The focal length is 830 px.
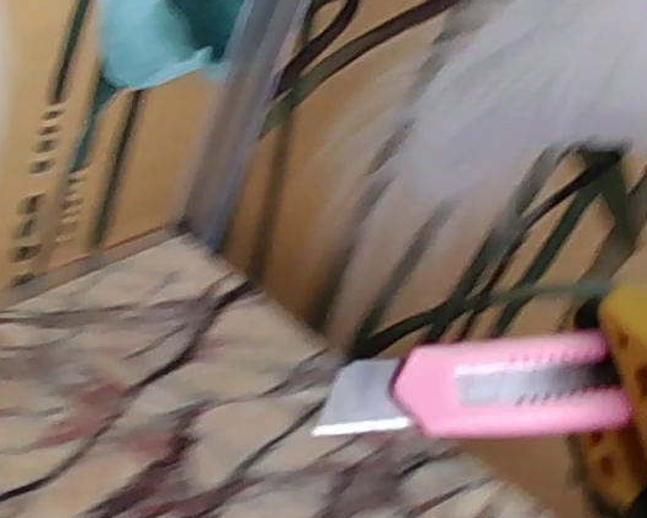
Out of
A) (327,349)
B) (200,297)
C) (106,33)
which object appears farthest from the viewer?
(327,349)

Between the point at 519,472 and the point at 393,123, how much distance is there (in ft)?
1.06

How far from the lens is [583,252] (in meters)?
0.62

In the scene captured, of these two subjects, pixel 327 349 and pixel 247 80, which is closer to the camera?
pixel 247 80

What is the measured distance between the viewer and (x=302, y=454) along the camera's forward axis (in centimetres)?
60.7

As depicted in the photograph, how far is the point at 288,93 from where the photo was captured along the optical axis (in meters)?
0.73

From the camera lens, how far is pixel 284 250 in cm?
78.7

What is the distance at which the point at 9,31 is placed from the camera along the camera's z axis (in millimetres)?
496

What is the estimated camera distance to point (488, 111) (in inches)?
25.03

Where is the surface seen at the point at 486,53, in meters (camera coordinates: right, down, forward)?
(0.125, -0.161, 0.623)

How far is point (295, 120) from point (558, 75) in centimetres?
25.0

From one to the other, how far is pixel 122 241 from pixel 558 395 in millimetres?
593

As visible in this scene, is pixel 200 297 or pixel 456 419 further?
pixel 200 297

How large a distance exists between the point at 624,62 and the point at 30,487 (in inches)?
19.96

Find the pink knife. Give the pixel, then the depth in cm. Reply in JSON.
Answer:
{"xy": [487, 391], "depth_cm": 21.8}

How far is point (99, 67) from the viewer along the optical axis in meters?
0.59

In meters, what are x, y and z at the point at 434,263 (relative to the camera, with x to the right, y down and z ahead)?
(0.094, 0.003, 0.702)

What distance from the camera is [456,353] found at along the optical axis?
0.22 metres
